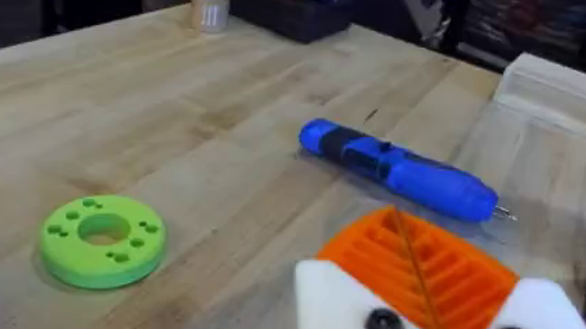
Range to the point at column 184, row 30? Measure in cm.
80.8
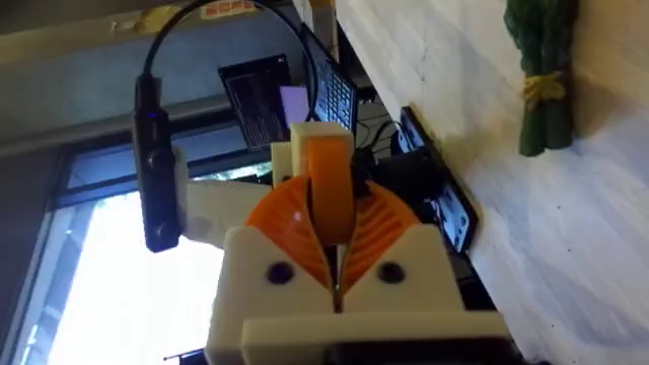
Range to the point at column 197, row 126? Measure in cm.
351.0
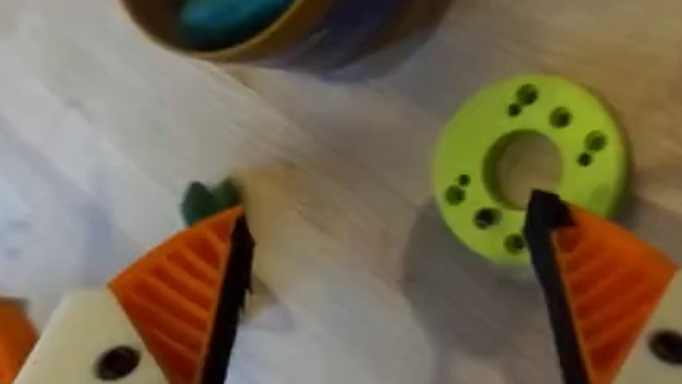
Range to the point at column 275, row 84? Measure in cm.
37.7
